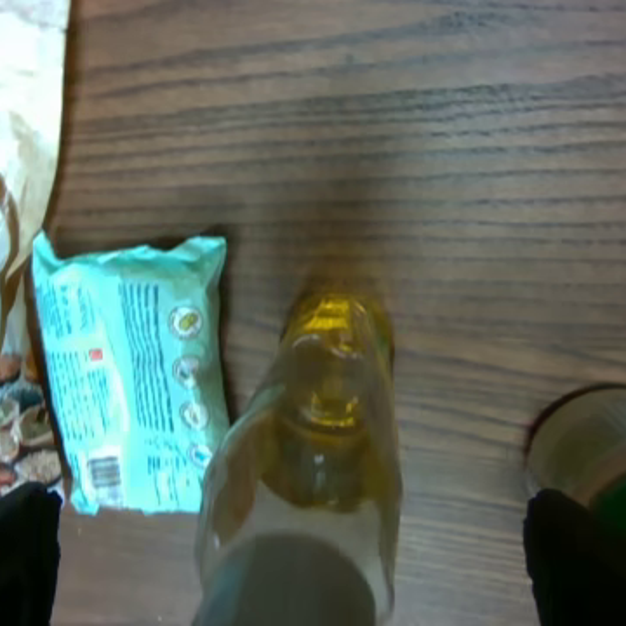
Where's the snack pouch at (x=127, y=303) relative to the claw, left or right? Left!
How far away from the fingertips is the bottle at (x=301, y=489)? The fingertips are 1.1 centimeters from the bottle at (x=301, y=489).
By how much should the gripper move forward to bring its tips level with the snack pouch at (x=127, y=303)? Something like 12.0 centimeters.
